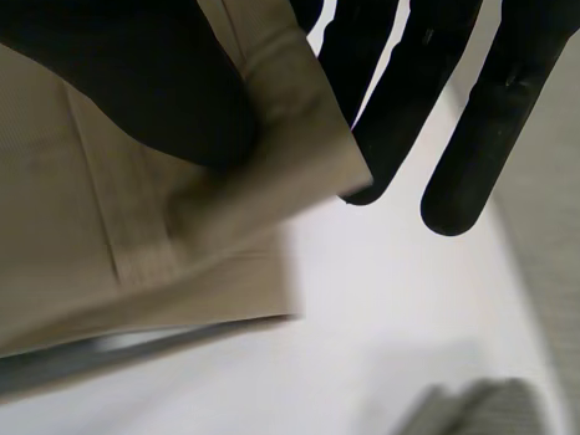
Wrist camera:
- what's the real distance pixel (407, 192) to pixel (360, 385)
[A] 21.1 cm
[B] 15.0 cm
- A
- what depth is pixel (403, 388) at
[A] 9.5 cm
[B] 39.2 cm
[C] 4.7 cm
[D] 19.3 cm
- B
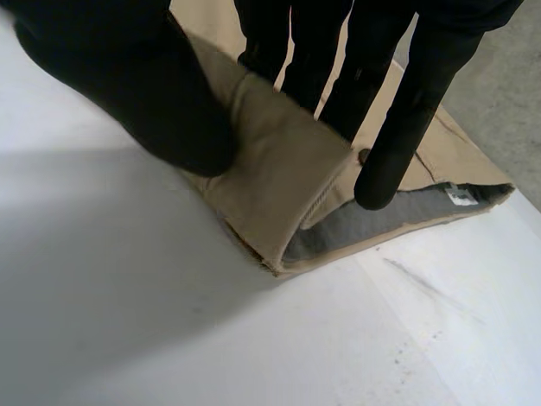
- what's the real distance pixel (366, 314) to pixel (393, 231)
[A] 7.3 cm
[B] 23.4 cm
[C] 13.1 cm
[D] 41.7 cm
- A
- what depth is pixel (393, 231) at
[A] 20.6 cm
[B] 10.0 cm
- A
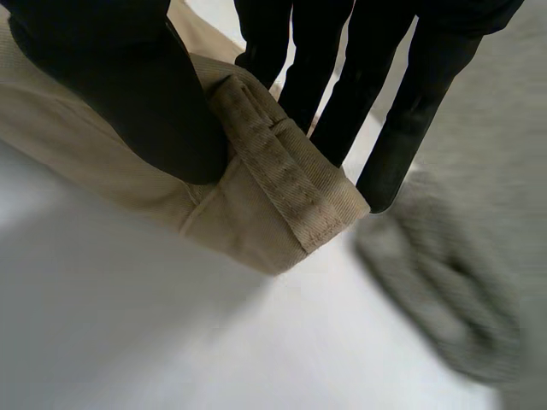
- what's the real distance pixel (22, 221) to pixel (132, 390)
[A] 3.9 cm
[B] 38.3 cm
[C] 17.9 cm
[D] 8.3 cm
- D
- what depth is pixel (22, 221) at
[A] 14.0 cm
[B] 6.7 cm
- A
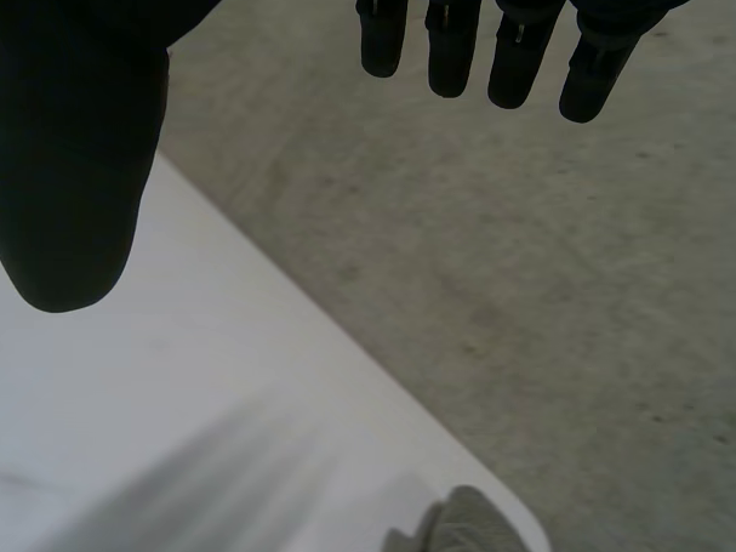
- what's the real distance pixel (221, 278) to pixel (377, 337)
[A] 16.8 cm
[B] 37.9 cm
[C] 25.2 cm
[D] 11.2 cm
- C
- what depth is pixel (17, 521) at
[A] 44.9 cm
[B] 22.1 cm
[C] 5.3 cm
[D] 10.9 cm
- B
